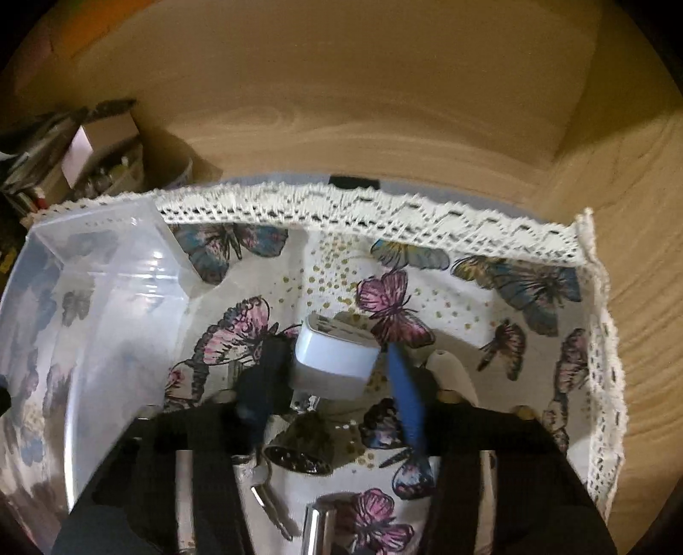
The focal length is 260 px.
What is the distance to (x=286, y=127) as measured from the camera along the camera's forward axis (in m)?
0.20

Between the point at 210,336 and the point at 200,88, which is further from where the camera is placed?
the point at 200,88

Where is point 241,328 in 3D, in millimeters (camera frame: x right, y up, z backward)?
(-55, -27, -148)

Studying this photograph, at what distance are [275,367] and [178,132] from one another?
0.26 metres

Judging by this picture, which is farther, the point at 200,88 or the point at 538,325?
the point at 200,88

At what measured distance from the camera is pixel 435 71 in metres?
0.14

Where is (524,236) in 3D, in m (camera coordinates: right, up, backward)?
(0.147, 0.036, -0.163)

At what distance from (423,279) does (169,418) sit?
15.5 centimetres

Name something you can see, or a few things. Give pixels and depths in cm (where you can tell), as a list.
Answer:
- box [86,308]
- dark metal bell [299,448]: 11.5 cm
- white charger cube [337,359]: 10.6 cm
- shiny cylinder [318,530]

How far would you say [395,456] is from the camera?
11.2 cm

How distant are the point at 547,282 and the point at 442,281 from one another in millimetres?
94

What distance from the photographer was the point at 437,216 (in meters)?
0.17

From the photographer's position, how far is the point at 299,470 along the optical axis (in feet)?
0.36

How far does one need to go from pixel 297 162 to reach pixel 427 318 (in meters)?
0.19

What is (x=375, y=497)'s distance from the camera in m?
0.10

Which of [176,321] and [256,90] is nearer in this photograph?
[176,321]

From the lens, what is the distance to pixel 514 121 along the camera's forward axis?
0.514ft

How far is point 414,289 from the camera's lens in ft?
0.53
